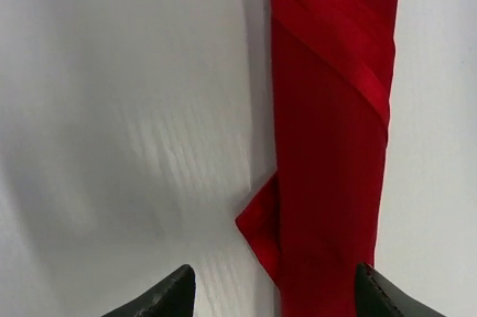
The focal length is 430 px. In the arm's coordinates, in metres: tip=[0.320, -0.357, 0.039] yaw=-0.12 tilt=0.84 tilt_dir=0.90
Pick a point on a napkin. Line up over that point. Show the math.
Napkin: at (329, 167)
Spot straight below the gripper: (232, 246)
Error right in the picture ≈ 0.030 m
Error up in the picture ≈ 0.033 m
Picture right, in the arm's axes = (cos(yaw), sin(yaw)) = (cos(-0.12), sin(-0.12)) = (0.993, -0.120)
Picture up, in the arm's axes = (-sin(yaw), cos(yaw)) = (0.120, 0.993)
Move = error right · picture right + error up · picture up = 0.030 · (0.993, -0.120) + 0.033 · (0.120, 0.993) = (0.034, 0.029) m
New position = tip + move = (0.320, -0.357) + (0.034, 0.029) = (0.354, -0.328) m
Length of the move = √(0.034² + 0.029²) = 0.045 m
Lined up before the move (within 0.02 m)? 0.045 ≥ 0.02, so no
